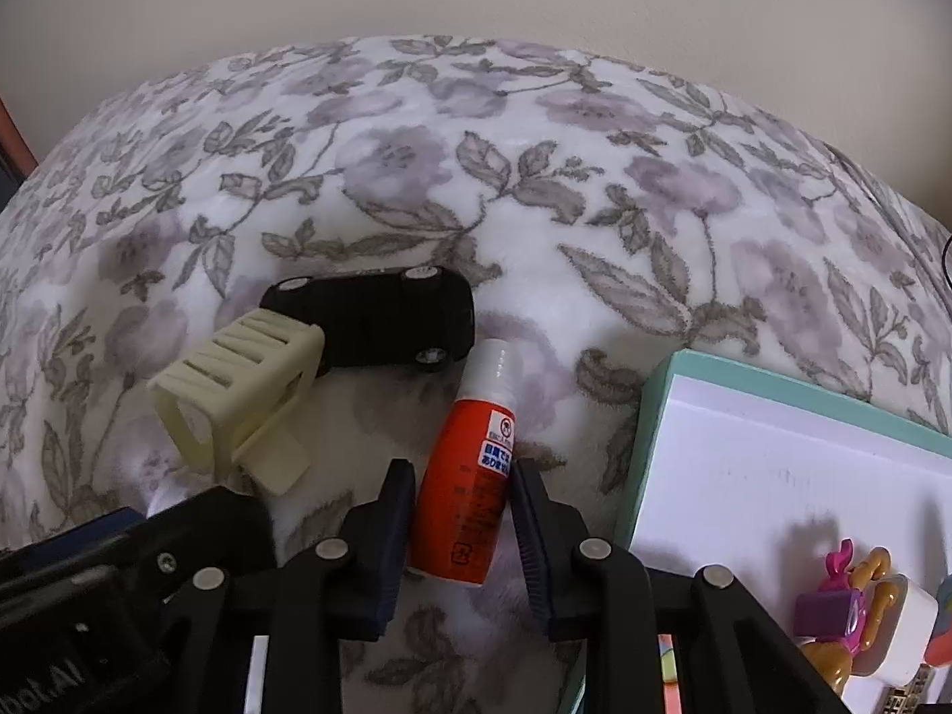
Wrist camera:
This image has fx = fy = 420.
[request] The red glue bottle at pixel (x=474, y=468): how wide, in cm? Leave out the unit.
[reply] 2.3
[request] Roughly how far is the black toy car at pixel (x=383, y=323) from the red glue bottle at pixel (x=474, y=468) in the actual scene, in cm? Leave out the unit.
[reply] 5.2
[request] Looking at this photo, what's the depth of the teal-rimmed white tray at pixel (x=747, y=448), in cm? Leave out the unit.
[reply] 12.1
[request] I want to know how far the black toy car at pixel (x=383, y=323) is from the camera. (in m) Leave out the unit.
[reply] 0.128
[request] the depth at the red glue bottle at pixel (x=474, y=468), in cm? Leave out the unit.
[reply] 11.1
